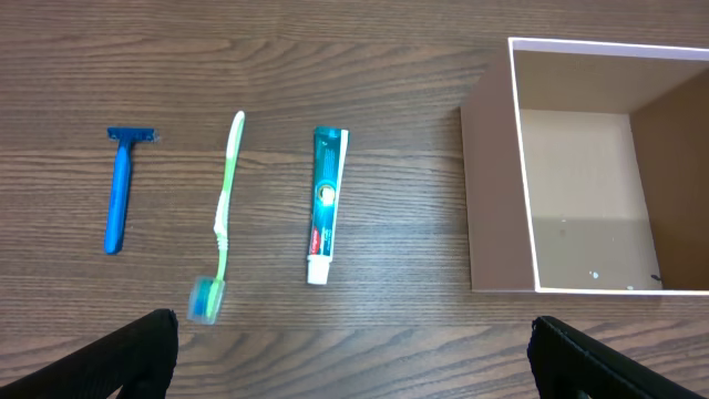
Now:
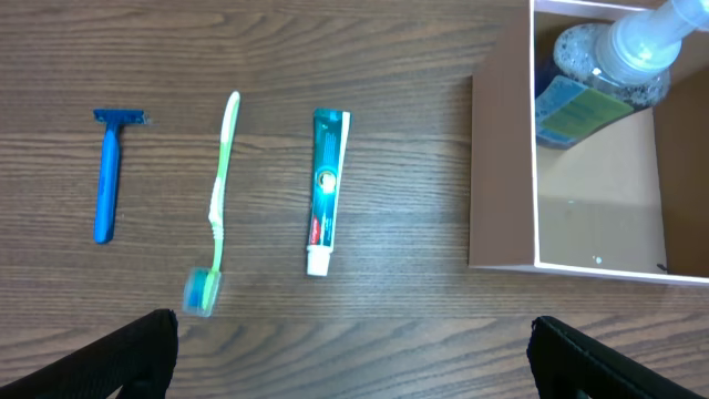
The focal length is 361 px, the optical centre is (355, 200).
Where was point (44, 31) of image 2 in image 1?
[64, 56]
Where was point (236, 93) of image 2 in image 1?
[241, 113]
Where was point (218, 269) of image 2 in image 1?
[222, 279]
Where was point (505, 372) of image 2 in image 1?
[500, 379]
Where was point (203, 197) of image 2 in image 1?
[208, 210]
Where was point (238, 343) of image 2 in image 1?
[241, 350]
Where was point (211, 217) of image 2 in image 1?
[216, 229]
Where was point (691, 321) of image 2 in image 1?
[679, 328]
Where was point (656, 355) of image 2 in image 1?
[647, 361]
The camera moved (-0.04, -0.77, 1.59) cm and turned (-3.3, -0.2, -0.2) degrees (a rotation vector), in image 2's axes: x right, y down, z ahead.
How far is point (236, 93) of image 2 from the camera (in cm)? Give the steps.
In image 1: (241, 113)
Lens distortion: small
Corrected for the turn = (241, 113) rotated by (3.3, 0.2, 0.2) degrees = (241, 90)
Shift in x = 241 - 236 = 5 px, too small to triangulate
Estimated depth ≈ 31.5 cm
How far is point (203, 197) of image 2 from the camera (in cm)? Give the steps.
In image 1: (208, 210)
Lens distortion: small
Corrected for the turn = (208, 210) rotated by (3.3, 0.2, 0.2) degrees = (209, 189)
Shift in y = 189 - 197 = -8 px, too small to triangulate
Estimated depth ≈ 30.4 cm
